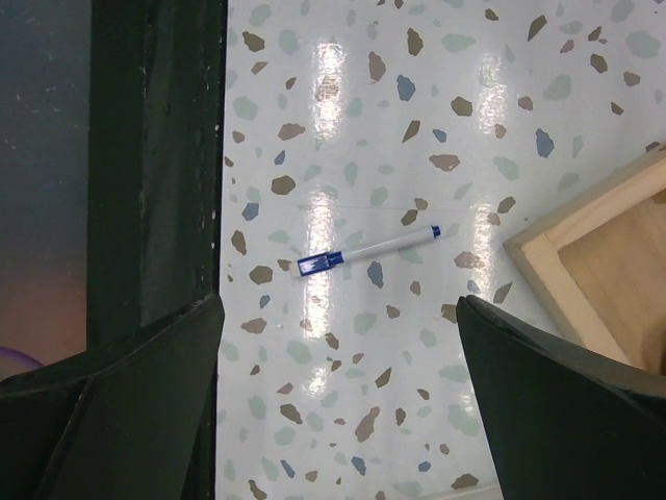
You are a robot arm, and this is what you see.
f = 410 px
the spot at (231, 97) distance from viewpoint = 31.3 centimeters
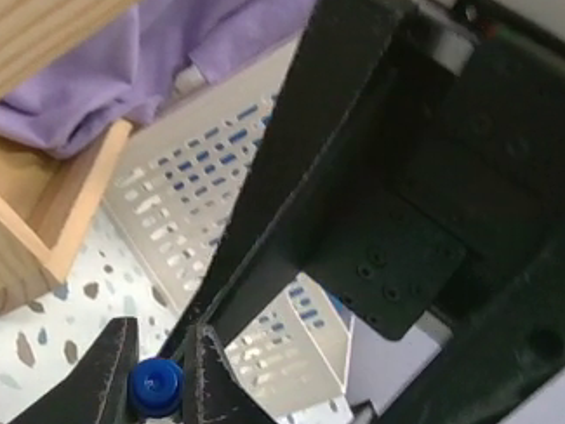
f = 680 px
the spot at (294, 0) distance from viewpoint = 53.3 centimeters
